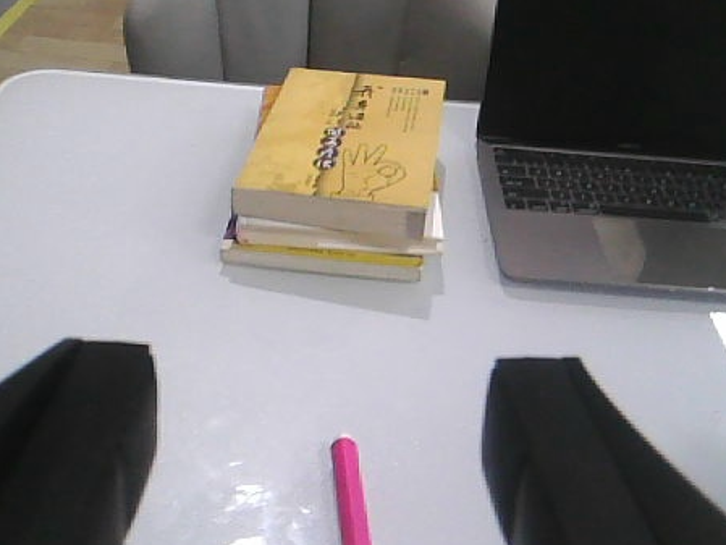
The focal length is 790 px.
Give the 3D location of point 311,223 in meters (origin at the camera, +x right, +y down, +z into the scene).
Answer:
(-0.038, -0.036, 0.585)

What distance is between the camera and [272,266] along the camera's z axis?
0.60m

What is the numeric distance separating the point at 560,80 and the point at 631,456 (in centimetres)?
69.2

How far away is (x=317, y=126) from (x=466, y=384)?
0.814 feet

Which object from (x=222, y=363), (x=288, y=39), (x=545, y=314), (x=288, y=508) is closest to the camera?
(x=288, y=508)

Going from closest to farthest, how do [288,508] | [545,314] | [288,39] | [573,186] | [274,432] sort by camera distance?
1. [288,508]
2. [274,432]
3. [545,314]
4. [573,186]
5. [288,39]

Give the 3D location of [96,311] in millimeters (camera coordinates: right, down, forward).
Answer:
(-186, 27, 551)

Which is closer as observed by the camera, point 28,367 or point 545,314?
point 28,367

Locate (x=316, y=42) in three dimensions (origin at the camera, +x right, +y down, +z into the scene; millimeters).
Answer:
(-65, -319, 1085)

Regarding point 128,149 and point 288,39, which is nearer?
point 128,149

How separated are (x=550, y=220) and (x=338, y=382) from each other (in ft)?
0.83

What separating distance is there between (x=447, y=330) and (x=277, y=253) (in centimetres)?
13.8

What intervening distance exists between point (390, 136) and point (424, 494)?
0.29 metres

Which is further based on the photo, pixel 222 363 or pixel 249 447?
pixel 222 363

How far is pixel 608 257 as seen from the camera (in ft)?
2.09

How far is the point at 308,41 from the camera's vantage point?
1.08 m

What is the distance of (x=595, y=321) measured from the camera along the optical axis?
0.59m

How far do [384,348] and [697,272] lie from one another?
0.866 feet

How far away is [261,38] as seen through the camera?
1054 mm

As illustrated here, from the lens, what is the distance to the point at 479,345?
56.0 centimetres

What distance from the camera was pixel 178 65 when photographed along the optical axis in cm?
98.8

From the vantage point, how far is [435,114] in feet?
2.20

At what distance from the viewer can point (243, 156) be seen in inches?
28.32
